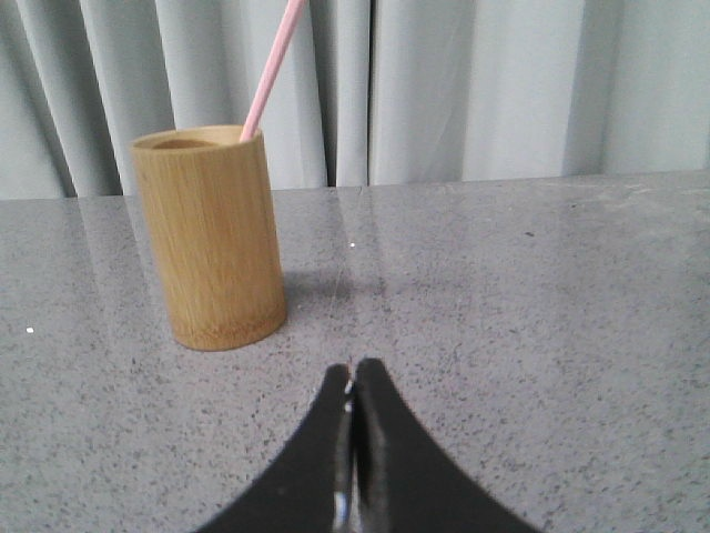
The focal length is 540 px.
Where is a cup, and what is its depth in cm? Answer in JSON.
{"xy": [203, 180], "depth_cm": 30.5}
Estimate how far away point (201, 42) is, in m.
0.653
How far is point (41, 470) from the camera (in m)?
0.264
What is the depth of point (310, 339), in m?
0.357
